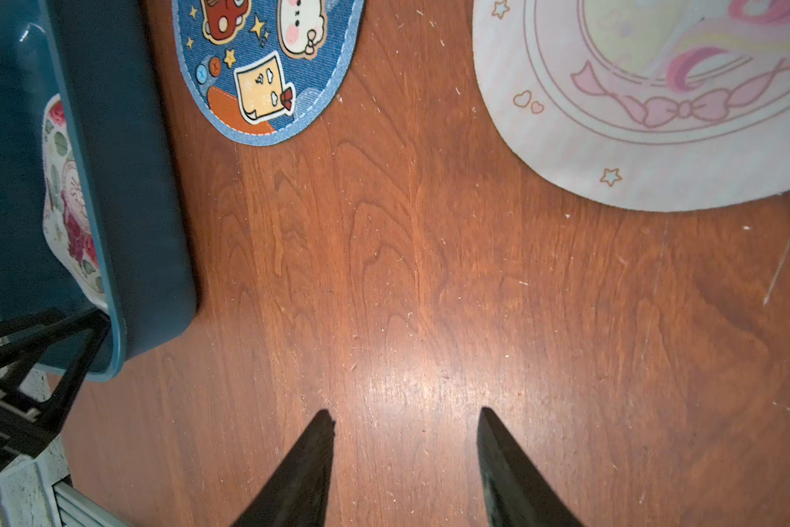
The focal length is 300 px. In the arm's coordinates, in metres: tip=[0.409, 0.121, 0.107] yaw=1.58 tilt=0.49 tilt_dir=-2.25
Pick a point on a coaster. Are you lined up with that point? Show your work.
Coaster: pixel (264, 53)
Where the gripper would land: (469, 324)
Offset right in the image ≈ -0.147 m
Offset up in the image ≈ 0.164 m
Image right, in the arm's axes = (cos(yaw), sin(yaw)) = (cos(1.58), sin(1.58)) = (-0.009, 1.000)
Image up, in the arm's axes = (-sin(yaw), cos(yaw)) = (-1.000, -0.009)
Move = offset right × image right + offset up × image up = -0.147 × (-0.009, 1.000) + 0.164 × (-1.000, -0.009) = (-0.163, -0.148) m
Goal = tip + move = (0.409, 0.121) + (-0.163, -0.148) = (0.246, -0.027) m
Distance to move = √((-0.163)² + (-0.148)²) = 0.220 m
Lined up (within 0.02 m)? 0.220 ≥ 0.02, so no
